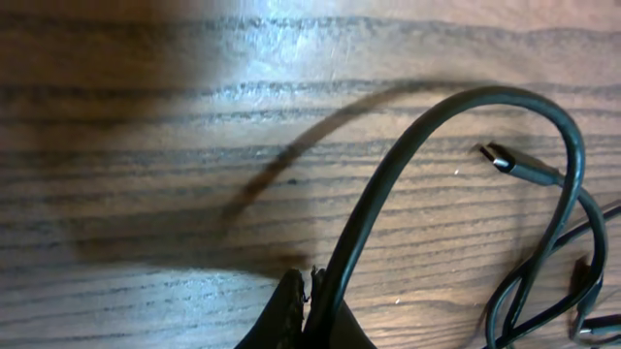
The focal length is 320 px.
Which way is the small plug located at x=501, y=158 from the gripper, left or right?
right
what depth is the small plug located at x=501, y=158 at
about 113 mm
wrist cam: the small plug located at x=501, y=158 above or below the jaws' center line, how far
28 mm up
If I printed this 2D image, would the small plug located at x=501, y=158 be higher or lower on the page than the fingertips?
higher
